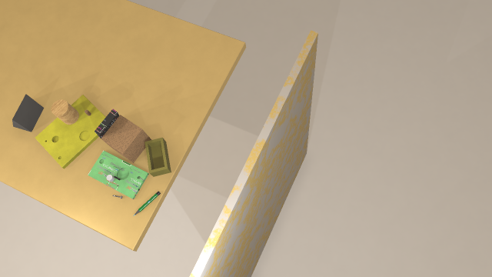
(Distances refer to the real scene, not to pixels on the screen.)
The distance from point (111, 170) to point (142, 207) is 14 centimetres.
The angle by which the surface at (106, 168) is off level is 1 degree.
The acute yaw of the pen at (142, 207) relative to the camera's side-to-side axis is 43 degrees.
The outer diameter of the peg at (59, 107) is 5 centimetres.
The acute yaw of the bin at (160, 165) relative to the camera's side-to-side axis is 77 degrees.
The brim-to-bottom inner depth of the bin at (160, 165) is 3 centimetres.
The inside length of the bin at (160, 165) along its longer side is 7 centimetres.
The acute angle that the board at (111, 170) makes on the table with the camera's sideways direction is 27 degrees.
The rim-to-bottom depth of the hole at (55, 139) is 1 centimetre.
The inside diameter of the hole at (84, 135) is 3 centimetres.
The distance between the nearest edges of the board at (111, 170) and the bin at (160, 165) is 1 centimetre.
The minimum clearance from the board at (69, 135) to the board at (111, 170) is 5 centimetres.
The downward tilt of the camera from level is 69 degrees.
